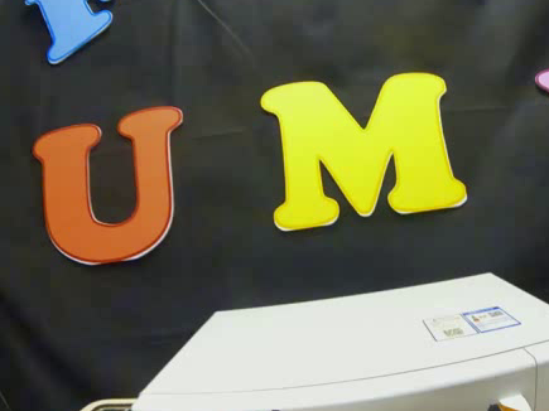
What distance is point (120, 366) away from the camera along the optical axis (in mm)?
674

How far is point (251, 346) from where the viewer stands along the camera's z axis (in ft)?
1.266

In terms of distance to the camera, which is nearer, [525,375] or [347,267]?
[525,375]

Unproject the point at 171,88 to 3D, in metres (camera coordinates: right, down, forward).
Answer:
(-0.208, -0.250, 0.732)

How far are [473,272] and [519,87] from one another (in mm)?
440

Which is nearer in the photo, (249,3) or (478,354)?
(478,354)

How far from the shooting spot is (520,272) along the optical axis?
2.109 feet

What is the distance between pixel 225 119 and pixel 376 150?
28.3 cm

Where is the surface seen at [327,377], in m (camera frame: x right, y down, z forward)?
(0.035, 0.152, 0.288)

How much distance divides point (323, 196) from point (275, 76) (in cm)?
27.4

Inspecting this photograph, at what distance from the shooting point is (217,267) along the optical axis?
2.285 ft

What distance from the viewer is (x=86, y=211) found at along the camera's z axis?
2.310ft

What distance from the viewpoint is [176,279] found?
2.274ft

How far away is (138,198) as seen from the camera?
0.709 meters

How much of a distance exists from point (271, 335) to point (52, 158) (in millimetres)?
598

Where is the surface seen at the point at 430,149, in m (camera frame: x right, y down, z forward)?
(0.282, -0.122, 0.697)

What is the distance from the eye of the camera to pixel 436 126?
70.0cm

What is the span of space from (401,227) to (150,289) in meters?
0.470

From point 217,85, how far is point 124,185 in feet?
0.873

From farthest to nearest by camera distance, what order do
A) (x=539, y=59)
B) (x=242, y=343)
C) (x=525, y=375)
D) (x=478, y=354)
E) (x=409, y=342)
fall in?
(x=539, y=59), (x=242, y=343), (x=409, y=342), (x=478, y=354), (x=525, y=375)

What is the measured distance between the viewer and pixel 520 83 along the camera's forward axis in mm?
673

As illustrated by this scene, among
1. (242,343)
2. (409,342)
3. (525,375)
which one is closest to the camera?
(525,375)
